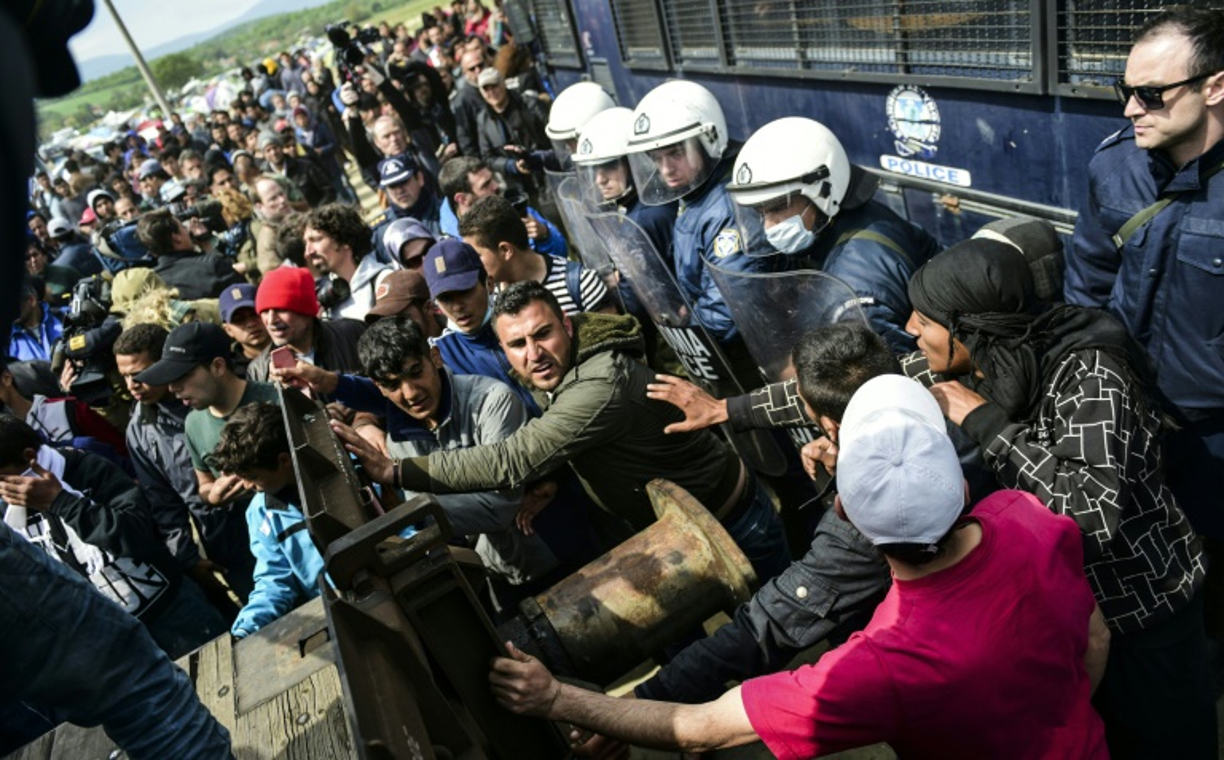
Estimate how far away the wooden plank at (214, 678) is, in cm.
236.3
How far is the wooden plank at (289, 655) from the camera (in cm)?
233.8
